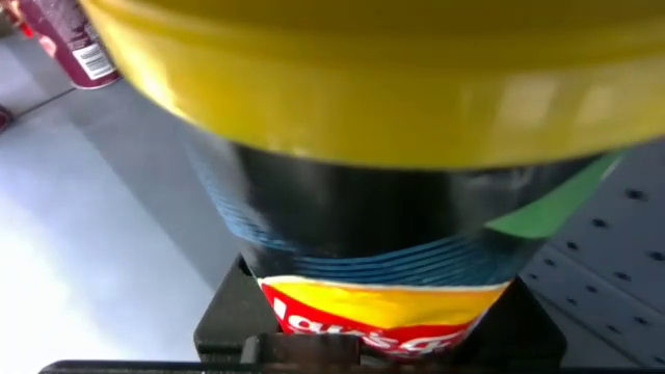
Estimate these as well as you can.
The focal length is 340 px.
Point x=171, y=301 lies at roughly ten inches from the camera.
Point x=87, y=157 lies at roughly thirteen inches from the camera.
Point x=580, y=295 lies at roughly eight inches from the camera.
